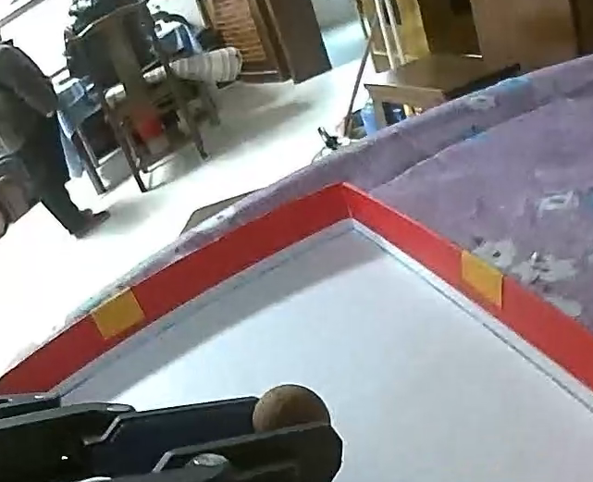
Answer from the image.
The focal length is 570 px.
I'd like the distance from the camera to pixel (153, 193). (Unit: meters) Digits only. 3.04
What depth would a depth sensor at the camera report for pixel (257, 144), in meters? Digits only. 2.98
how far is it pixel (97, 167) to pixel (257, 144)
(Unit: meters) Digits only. 1.36
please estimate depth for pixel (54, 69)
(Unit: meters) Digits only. 4.36
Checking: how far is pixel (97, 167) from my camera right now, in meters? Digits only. 3.72
